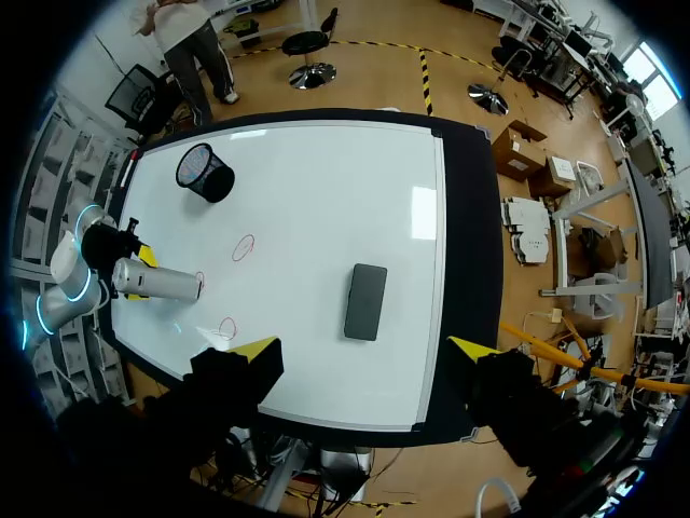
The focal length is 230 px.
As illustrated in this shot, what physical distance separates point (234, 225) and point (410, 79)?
5.725 feet

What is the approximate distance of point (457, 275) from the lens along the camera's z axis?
363 millimetres

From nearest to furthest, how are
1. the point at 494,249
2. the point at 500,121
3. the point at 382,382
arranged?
1. the point at 382,382
2. the point at 494,249
3. the point at 500,121

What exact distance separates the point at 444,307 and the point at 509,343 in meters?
1.123

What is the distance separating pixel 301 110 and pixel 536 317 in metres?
1.581

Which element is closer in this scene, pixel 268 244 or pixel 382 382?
pixel 382 382

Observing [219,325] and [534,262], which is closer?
[219,325]

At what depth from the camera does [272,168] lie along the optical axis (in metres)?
0.391

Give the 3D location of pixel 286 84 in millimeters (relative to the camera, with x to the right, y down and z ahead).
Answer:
(-571, -1378, 1337)

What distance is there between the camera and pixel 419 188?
0.381m

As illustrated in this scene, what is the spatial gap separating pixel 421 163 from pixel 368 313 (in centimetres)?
28.5

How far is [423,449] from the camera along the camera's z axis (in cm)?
90.4

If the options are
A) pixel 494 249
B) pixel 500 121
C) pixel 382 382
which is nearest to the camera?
pixel 382 382

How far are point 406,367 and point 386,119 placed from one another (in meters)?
0.474

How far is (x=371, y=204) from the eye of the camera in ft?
1.241

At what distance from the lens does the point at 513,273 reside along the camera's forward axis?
1115mm

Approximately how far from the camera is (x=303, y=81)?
1.320 metres

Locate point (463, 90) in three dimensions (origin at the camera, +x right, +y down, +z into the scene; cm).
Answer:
(84.0, -136.0, 130.6)

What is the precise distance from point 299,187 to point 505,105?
1.990 m

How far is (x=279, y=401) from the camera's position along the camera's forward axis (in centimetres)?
33.9

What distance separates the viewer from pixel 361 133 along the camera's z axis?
39.8cm

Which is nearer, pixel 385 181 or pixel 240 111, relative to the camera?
pixel 385 181

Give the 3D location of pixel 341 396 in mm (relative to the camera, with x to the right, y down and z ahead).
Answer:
(-30, 236, 340)
